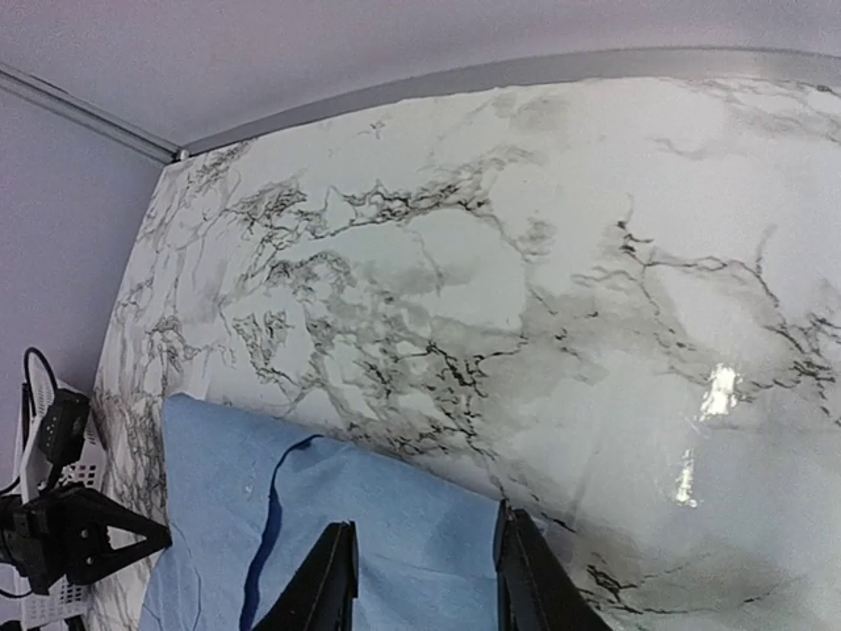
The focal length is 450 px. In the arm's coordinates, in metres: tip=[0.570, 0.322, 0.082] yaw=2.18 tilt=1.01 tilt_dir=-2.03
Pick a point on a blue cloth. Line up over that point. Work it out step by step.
Blue cloth: at (425, 531)
Going straight down, the gripper lands at: (532, 517)
Offset right in the image ≈ -0.032 m
Offset up in the image ≈ -0.003 m
Image right, in the arm's axes = (cos(yaw), sin(yaw)) = (cos(2.18), sin(2.18)) = (-0.572, 0.820)
Image up, in the arm's axes = (-sin(yaw), cos(yaw)) = (-0.820, -0.572)
Move = offset right × image right + offset up × image up = -0.032 × (-0.572, 0.820) + (-0.003) × (-0.820, -0.572) = (0.021, -0.025) m
Target = tip + move = (0.570, 0.322) + (0.021, -0.025) = (0.591, 0.297) m
Distance to move = √(0.021² + (-0.025)²) = 0.033 m
Already lined up (within 0.02 m)? 0.033 ≥ 0.02, so no
